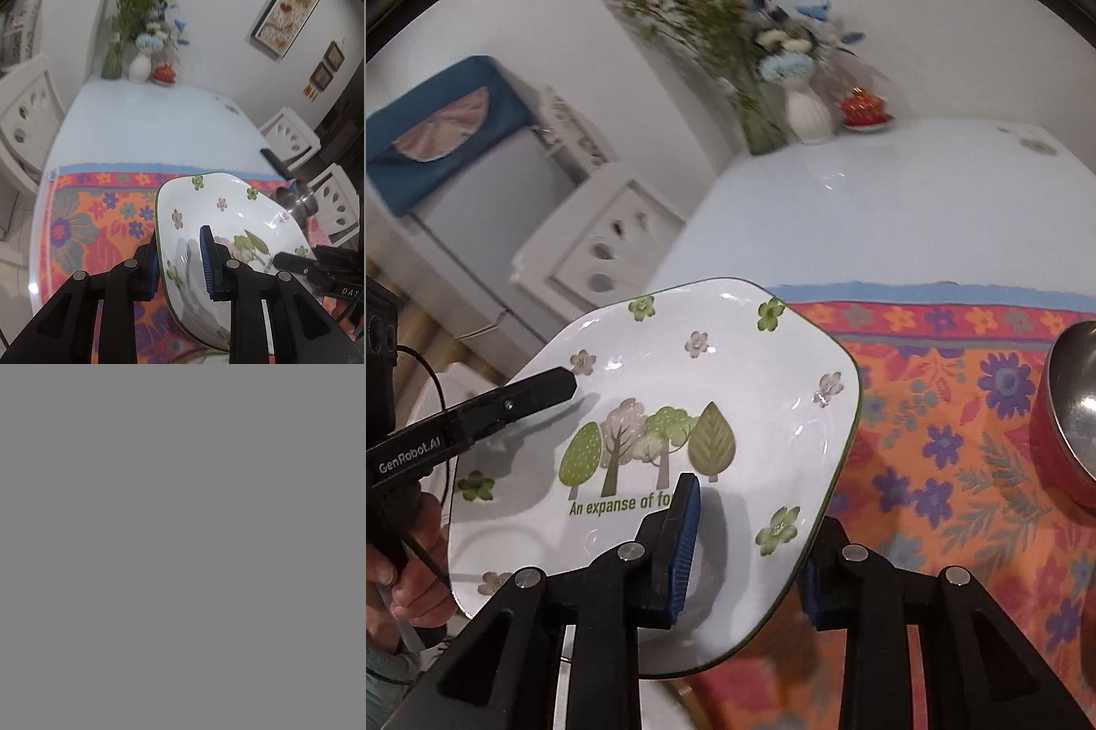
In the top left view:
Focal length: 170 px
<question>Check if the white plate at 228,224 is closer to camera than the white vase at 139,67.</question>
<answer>yep</answer>
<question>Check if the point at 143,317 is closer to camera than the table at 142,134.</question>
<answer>yep</answer>
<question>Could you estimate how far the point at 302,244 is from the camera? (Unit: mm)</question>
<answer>166 millimetres</answer>
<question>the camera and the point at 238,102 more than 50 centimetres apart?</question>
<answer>yep</answer>
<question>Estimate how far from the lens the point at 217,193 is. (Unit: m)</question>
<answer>0.18 metres</answer>
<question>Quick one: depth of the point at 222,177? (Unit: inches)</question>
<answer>7 inches</answer>
